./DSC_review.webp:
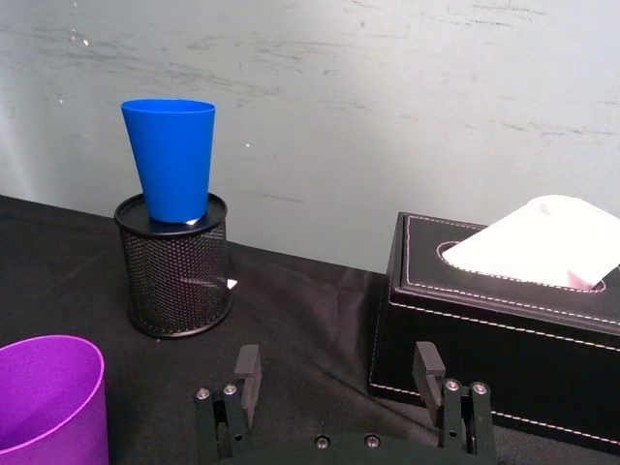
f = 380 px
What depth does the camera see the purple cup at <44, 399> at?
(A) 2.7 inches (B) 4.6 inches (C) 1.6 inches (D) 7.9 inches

(D) 7.9 inches

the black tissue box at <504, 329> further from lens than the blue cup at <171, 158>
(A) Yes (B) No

(B) No

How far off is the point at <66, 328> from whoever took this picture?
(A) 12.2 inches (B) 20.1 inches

(A) 12.2 inches

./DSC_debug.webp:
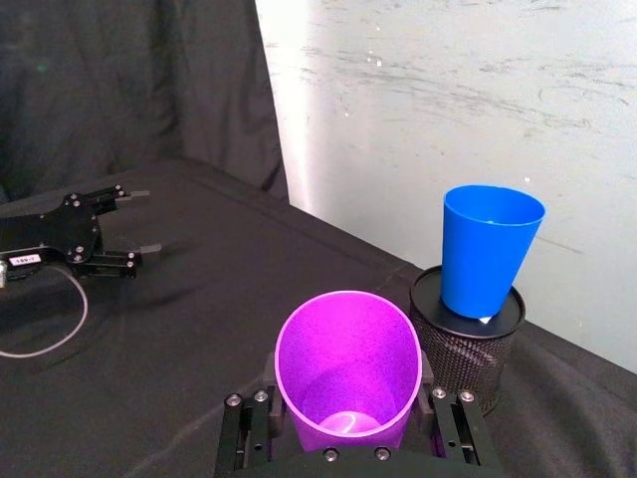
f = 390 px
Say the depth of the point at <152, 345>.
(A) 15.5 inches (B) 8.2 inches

(A) 15.5 inches

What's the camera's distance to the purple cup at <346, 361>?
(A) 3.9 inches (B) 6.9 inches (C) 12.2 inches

(B) 6.9 inches

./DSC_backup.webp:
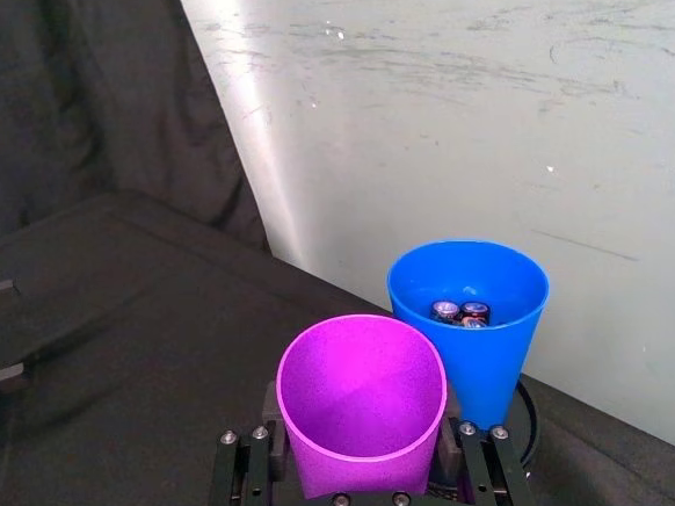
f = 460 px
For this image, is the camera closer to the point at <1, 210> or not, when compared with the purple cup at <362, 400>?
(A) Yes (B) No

(B) No

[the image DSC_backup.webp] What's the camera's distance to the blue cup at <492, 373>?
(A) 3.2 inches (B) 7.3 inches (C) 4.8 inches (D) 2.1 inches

(B) 7.3 inches

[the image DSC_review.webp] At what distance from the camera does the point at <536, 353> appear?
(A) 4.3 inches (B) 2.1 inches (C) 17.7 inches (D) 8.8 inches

(D) 8.8 inches

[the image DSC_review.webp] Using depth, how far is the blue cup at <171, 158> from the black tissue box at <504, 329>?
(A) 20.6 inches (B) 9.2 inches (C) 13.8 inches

(B) 9.2 inches

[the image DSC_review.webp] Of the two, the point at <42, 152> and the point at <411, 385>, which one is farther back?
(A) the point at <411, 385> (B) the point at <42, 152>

(B) the point at <42, 152>

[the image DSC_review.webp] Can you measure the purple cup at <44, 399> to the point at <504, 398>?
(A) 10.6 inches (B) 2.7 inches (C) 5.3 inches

(A) 10.6 inches

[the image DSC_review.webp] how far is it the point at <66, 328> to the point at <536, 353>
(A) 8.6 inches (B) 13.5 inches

(B) 13.5 inches

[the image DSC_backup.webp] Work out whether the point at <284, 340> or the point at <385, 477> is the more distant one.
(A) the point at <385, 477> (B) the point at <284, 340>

(B) the point at <284, 340>

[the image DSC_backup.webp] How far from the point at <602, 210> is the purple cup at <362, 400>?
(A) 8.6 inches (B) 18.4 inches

(B) 18.4 inches

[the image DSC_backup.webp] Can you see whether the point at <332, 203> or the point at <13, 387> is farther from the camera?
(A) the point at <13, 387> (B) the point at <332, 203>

(B) the point at <332, 203>

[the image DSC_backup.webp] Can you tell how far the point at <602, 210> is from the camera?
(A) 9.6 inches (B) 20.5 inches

(B) 20.5 inches

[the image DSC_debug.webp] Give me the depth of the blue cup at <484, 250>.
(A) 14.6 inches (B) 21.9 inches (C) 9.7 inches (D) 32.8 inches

(C) 9.7 inches

